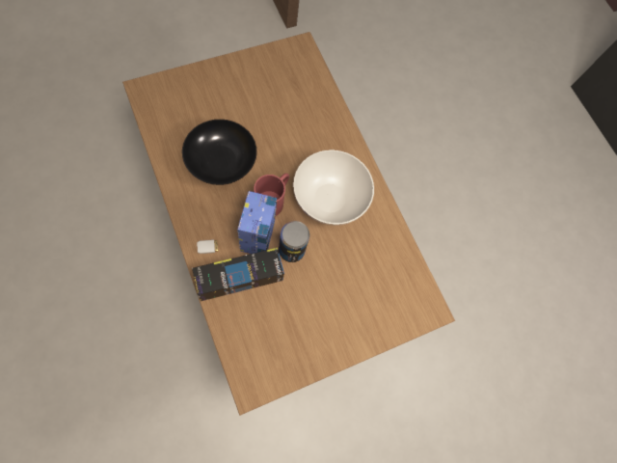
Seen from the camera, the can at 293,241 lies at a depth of 1.07 metres.
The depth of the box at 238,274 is 1.09 metres.
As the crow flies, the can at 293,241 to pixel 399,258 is 0.30 metres.
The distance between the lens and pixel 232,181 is 1.19 metres.
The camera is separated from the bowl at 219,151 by 1.26 metres.
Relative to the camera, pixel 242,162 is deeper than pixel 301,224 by 0.16 metres.
